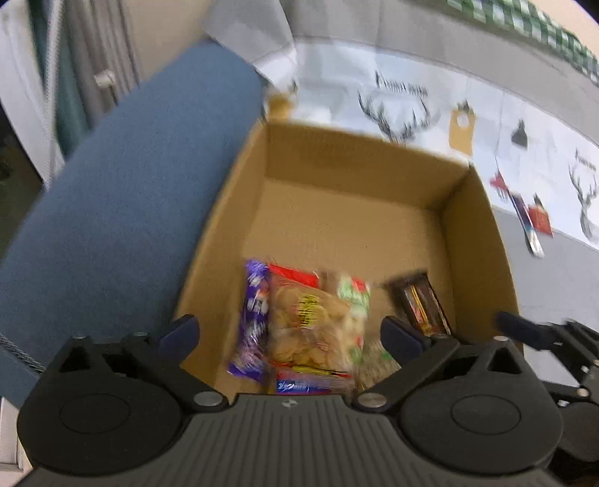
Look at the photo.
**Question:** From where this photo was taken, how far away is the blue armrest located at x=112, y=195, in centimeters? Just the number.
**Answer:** 19.4

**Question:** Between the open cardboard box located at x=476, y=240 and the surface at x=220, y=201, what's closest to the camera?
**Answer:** surface at x=220, y=201

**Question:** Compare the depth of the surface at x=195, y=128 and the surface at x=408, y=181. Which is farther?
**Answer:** surface at x=408, y=181

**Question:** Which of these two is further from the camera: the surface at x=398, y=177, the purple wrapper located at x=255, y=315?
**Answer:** surface at x=398, y=177

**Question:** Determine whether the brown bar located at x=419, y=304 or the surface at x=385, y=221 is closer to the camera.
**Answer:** brown bar located at x=419, y=304

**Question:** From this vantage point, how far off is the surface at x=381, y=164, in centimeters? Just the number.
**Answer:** 32.8

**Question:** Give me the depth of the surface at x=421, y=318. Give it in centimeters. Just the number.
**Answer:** 26.8

